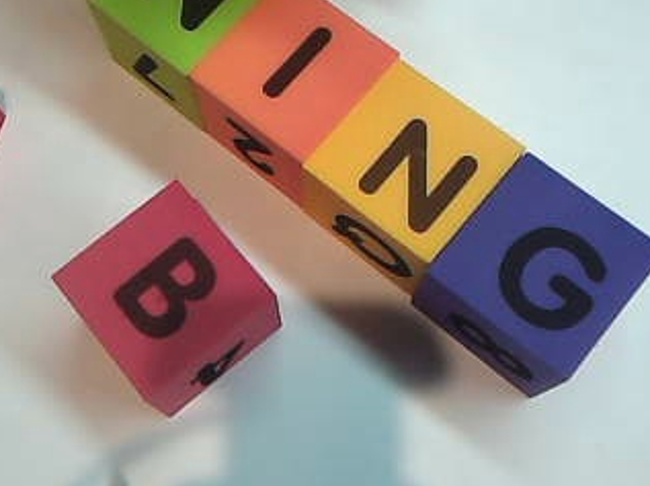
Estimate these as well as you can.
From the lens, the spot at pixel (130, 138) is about 35 cm away.
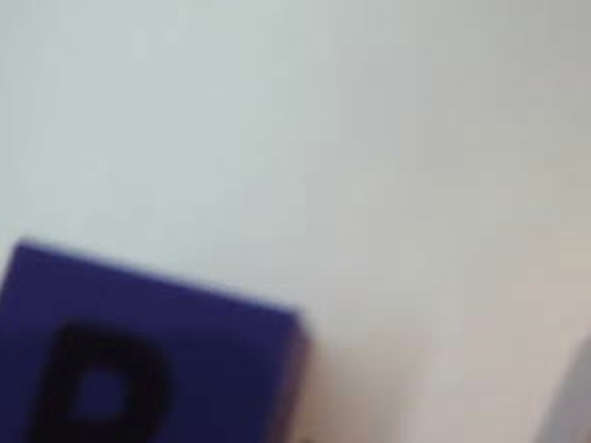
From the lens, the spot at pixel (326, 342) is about 19 cm away.
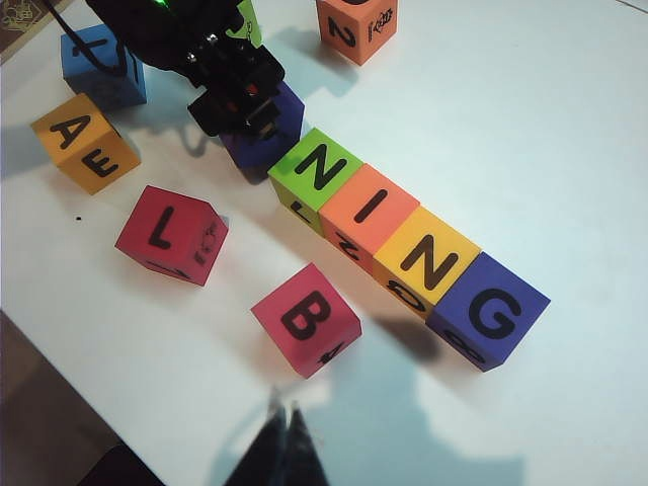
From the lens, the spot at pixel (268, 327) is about 29 cm away.
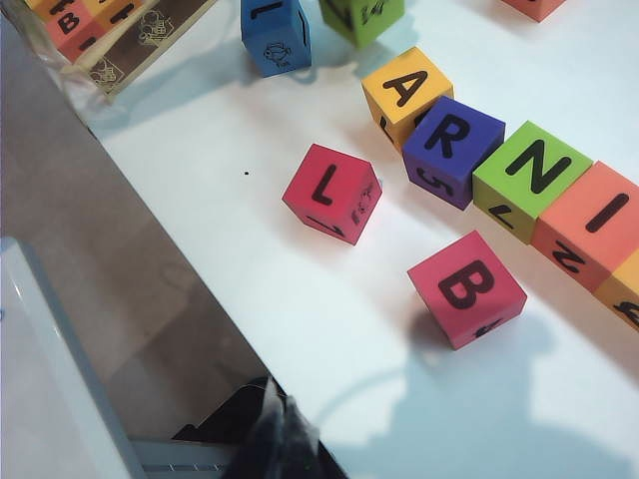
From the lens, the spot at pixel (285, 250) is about 38 cm away.
